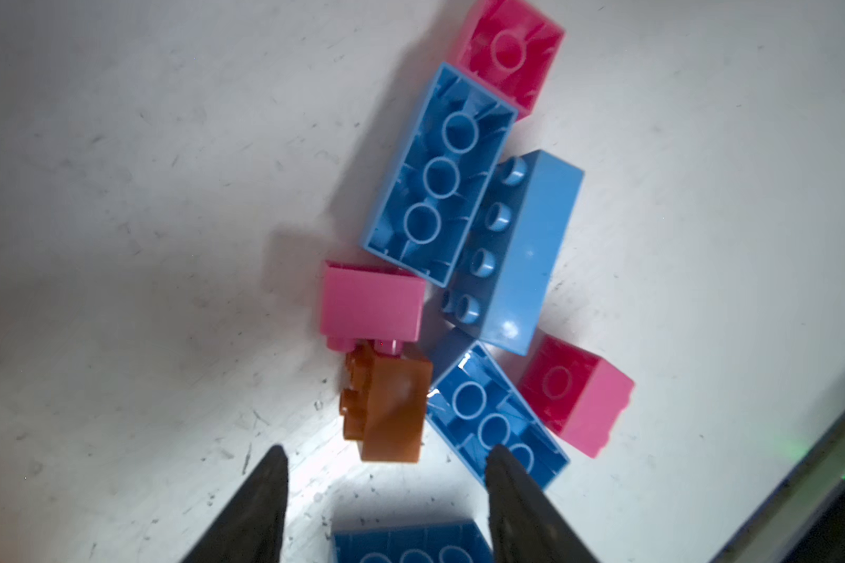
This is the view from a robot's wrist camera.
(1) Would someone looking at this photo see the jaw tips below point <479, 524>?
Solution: no
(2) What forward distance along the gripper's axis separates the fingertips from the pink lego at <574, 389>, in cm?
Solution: 4 cm
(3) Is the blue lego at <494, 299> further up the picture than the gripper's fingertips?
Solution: yes
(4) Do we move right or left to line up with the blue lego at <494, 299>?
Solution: right
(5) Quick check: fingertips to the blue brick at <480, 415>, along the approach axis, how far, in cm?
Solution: 3 cm
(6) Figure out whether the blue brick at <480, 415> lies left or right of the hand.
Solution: right
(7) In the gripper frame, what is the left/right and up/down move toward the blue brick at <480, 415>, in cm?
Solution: right by 4 cm; down by 2 cm
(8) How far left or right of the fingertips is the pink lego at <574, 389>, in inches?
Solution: right by 3 in
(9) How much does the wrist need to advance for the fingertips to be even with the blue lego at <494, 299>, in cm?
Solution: 4 cm
